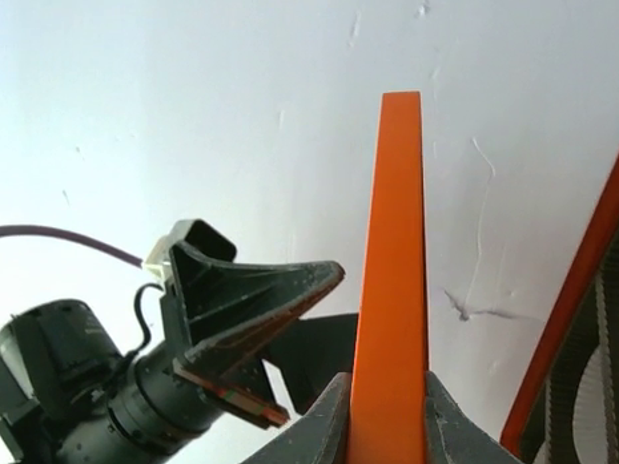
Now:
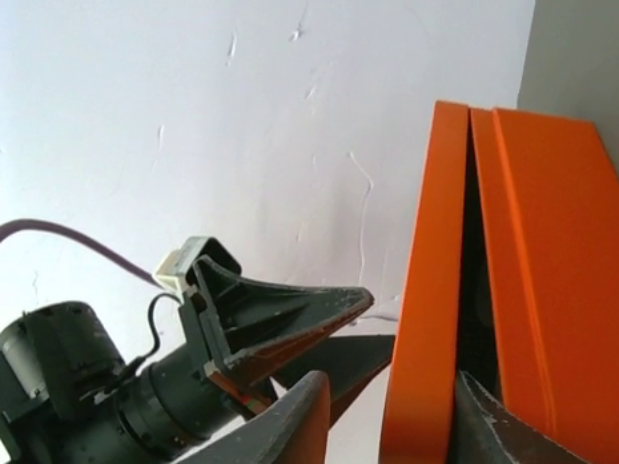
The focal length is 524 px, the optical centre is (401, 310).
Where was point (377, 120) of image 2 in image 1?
[504, 103]
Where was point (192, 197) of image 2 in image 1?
[308, 183]
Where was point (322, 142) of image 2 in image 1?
[444, 127]
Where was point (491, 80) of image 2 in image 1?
out of view
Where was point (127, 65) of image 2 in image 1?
[251, 48]
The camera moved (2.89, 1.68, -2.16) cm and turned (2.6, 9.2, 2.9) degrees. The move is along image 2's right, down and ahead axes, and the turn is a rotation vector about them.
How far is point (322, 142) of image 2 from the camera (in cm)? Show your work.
In image 1: (444, 127)
Lens distortion: small
Corrected for the turn = (444, 127) rotated by (-2.6, -9.2, -2.9) degrees = (351, 153)
Disparity in x = 351 − 322 = 29 px
Pixels from centre = 351 − 401 = -50 px
Depth = (focal length × move right − pixels from centre × move ahead) / disparity = (524 × 2.89 − (-50) × (-2.16)) / 29 = (1514.36 − 108) / 29 = 1406.36 / 29 = 48.5 cm
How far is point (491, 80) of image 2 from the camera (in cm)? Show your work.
In image 1: out of view, so can't triangulate
Depth ≈ 47.3 cm
